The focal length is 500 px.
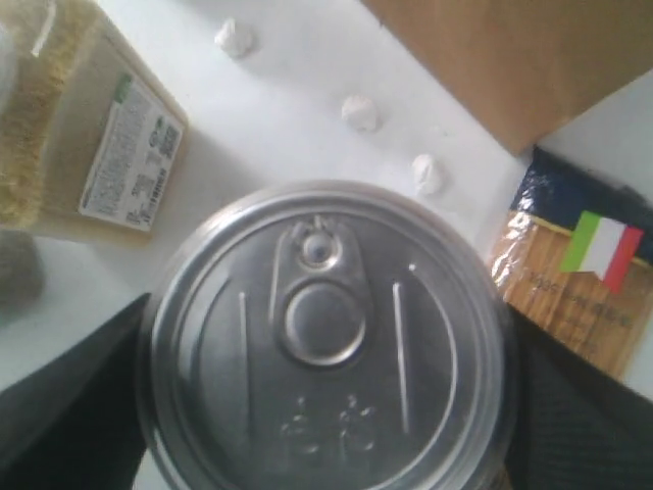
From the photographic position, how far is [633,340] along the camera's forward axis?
247 millimetres

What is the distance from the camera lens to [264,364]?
100mm

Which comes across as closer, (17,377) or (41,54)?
(41,54)

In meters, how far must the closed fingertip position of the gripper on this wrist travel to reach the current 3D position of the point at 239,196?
0.185

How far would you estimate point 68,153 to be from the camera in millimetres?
174

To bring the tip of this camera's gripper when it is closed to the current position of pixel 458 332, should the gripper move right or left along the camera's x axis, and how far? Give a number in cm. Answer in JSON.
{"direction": "right", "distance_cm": 2.7}

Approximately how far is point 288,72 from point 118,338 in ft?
0.791

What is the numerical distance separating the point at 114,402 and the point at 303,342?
0.035 m

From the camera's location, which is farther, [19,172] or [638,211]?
[638,211]

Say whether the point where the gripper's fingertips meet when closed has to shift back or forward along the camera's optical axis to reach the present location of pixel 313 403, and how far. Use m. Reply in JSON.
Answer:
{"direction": "back", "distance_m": 0.021}

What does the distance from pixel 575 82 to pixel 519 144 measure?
0.239 ft

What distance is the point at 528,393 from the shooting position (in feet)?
0.296

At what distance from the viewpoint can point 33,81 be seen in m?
0.154

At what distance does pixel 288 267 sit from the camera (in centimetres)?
10.5

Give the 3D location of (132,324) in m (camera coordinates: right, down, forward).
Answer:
(-0.038, 0.020, 0.099)

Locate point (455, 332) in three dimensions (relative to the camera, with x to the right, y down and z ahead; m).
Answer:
(0.026, 0.022, 0.101)

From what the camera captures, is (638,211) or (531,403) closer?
(531,403)

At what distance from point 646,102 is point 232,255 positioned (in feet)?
0.968

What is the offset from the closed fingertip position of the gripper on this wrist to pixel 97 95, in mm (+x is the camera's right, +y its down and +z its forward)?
(-81, -78, 62)

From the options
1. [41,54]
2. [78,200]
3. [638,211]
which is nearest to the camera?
[41,54]

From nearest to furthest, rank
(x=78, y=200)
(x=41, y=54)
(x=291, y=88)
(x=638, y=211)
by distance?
(x=41, y=54)
(x=78, y=200)
(x=638, y=211)
(x=291, y=88)

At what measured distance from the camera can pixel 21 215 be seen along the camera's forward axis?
16.1cm

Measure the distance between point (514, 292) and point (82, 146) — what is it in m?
0.213

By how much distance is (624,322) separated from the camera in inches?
9.78

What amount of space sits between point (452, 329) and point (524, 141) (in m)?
0.209

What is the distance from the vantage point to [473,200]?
0.962ft

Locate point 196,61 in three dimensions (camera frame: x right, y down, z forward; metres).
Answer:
(-0.078, -0.098, 0.308)
